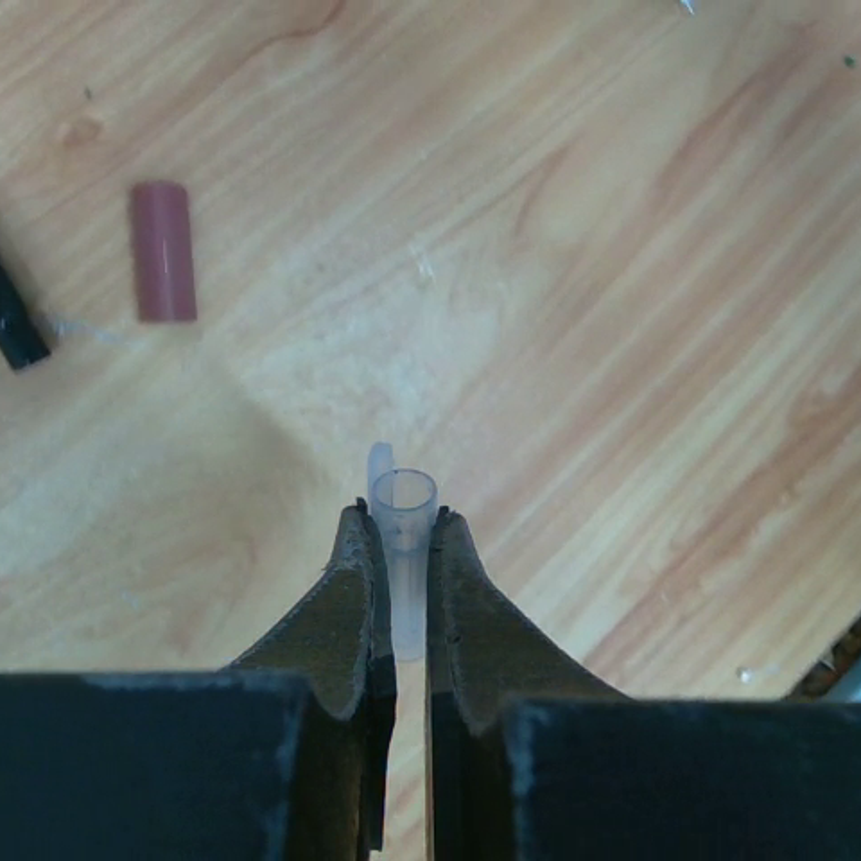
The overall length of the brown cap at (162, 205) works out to 2.9 cm.
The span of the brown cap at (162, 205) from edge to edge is 1.2 cm.
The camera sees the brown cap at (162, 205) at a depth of 16.8 cm.
